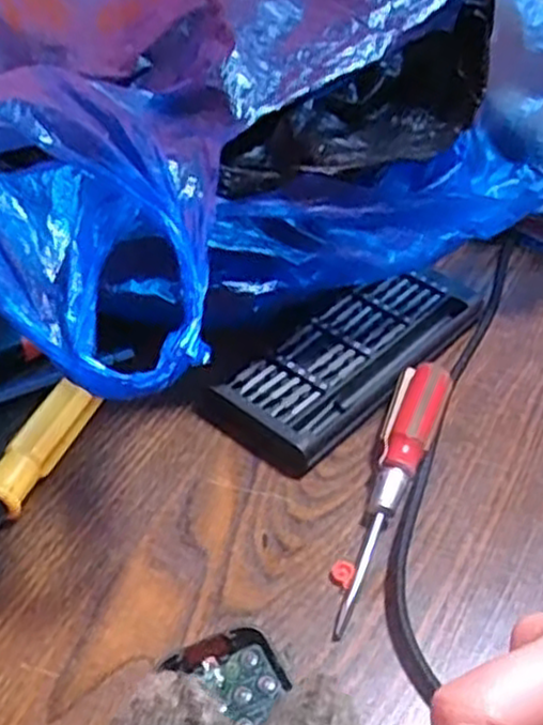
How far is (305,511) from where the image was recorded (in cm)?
34.2

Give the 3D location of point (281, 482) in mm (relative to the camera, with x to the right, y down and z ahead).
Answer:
(5, 55, 353)

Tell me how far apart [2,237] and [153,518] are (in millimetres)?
130

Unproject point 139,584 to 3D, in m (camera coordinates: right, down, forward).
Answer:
(-0.053, 0.090, 0.313)

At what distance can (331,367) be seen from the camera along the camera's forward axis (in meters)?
0.39

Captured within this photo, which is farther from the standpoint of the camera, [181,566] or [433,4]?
[433,4]

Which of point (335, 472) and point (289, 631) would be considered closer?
point (289, 631)

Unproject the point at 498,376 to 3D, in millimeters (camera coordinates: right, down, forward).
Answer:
(119, 9, 407)

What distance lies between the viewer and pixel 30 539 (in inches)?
12.90

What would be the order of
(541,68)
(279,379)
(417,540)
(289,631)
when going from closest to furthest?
(289,631) < (417,540) < (279,379) < (541,68)

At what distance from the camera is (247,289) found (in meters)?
0.35

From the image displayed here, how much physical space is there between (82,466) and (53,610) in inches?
2.90

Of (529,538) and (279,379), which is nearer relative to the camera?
(529,538)

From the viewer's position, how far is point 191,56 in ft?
1.24

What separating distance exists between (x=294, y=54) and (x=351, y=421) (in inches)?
6.73

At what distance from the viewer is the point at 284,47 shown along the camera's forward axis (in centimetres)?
38.0

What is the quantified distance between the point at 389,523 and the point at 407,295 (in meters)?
0.15

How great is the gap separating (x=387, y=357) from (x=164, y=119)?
15.2cm

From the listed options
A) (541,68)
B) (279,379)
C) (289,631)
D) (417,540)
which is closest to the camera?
(289,631)

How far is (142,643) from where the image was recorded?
0.960 ft

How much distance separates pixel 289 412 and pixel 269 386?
0.062 ft

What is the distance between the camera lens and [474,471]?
0.36 metres

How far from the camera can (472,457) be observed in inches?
14.44
